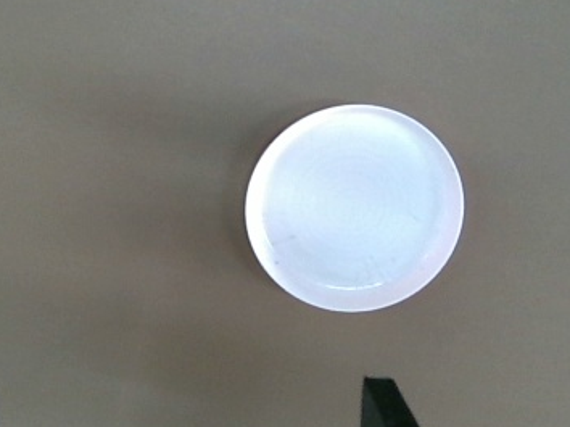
(1) Should the hand be moved left or right to match up with the plate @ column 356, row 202? Tell me briefly.
Solution: Right, as far as I can tell.
(2) In the direction the gripper is pointing, how far off is the plate? Give it in centimeters. Tell me briefly.
Solution: Roughly 37.7cm.
